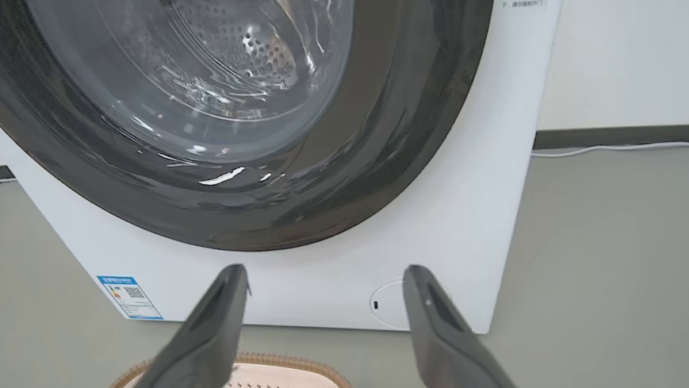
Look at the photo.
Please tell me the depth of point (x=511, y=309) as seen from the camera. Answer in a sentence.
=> The depth is 20.0 inches.
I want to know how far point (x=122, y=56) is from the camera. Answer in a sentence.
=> Point (x=122, y=56) sits about 15.3 inches away.
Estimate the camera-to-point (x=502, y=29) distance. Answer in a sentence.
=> It's 13.0 inches away.
